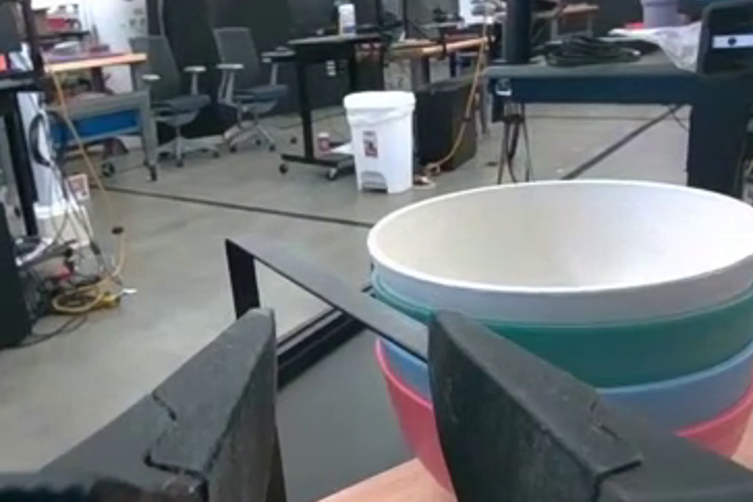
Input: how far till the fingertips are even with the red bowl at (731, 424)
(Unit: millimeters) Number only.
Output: 106
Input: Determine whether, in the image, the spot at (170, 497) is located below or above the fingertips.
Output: below
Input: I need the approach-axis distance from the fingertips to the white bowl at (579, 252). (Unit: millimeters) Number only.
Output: 223
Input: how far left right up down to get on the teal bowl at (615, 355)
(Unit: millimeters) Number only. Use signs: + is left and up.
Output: [-101, -67]
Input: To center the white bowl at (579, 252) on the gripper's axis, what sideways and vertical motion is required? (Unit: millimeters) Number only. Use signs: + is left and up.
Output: [-137, -78]
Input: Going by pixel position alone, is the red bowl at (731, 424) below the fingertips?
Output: yes
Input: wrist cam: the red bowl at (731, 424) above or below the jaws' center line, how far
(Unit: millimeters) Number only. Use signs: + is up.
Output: -97
